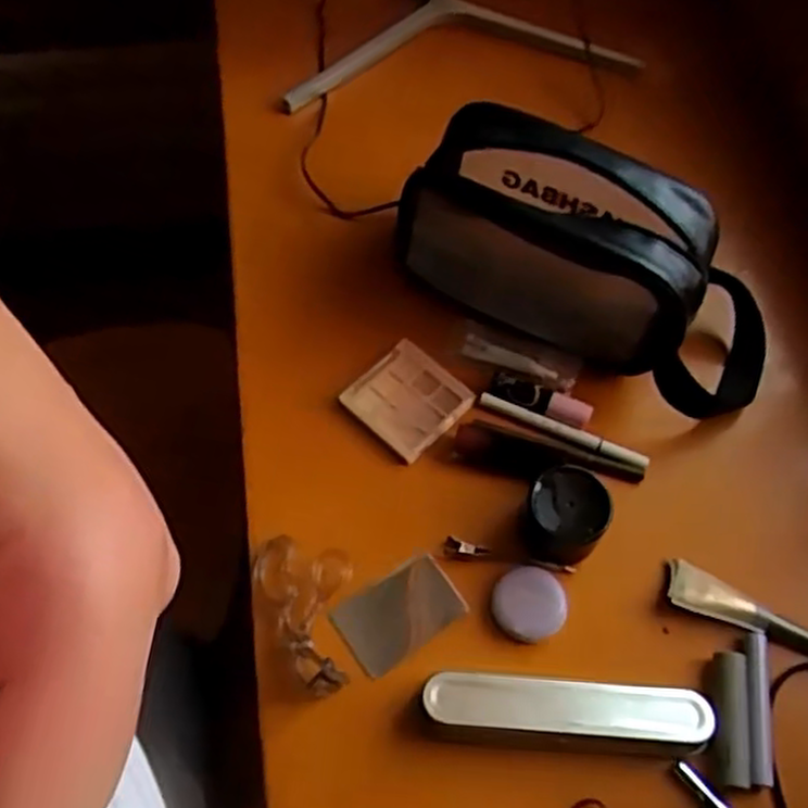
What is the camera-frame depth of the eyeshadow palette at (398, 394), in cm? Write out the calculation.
Edges: (372, 366), (444, 433)
Actual size parallel to the image plane ≈ 7.1 cm
Size in pixels = √((444 - 372)² + (433 - 366)²) = 98 px
Focal length ≈ 830 px
Distance from the camera = focal length · actual size / size in pixels = 830 · 7.1 / 98 = 60.1 cm
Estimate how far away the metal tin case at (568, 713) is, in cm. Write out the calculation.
Edges: (420, 702), (716, 726)
Actual size parallel to the image plane ≈ 17.4 cm
Size in pixels = √((716 - 420)² + (726 - 702)²) = 297 px
Distance from the camera = focal length · actual size / size in pixels = 830 · 17.4 / 297 = 48.6 cm
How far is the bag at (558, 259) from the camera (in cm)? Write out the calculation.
Edges: (404, 185), (765, 363)
Actual size parallel to the image plane ≈ 28.1 cm
Size in pixels = √((765 - 404)² + (363 - 185)²) = 402 px
Distance from the camera = focal length · actual size / size in pixels = 830 · 28.1 / 402 = 58.0 cm
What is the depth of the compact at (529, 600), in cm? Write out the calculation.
Edges: (489, 606), (568, 606)
Actual size parallel to the image plane ≈ 5.0 cm
Size in pixels = 568 - 489 = 79 px
Distance from the camera = focal length · actual size / size in pixels = 830 · 5.0 / 79 = 52.5 cm
